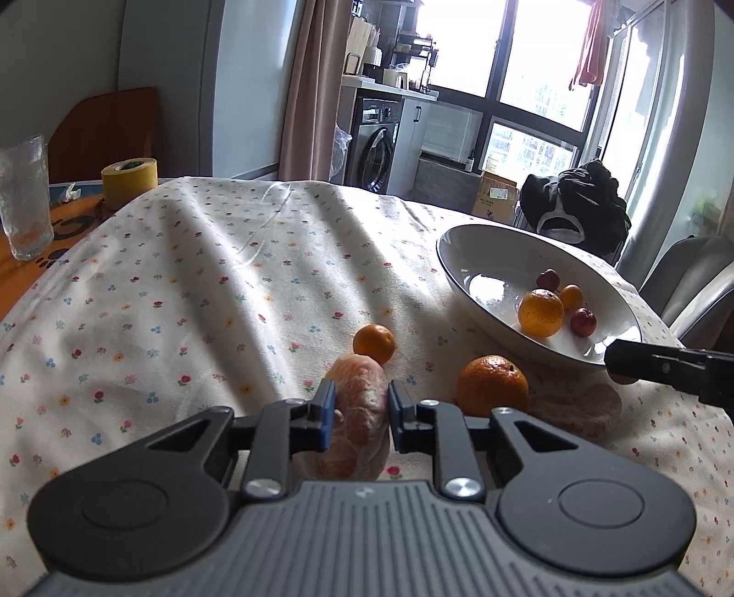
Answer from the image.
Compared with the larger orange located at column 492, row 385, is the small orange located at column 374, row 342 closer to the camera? No.
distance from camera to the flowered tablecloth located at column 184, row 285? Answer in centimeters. Approximately 23.6 cm.
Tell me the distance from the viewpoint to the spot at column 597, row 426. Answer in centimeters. 16.0 cm or so.
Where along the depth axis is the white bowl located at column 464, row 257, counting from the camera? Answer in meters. Approximately 0.302 m.
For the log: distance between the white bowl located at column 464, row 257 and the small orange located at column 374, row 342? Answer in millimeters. Roughly 150 mm in a straight line.
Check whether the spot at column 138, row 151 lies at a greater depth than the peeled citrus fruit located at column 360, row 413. Yes.
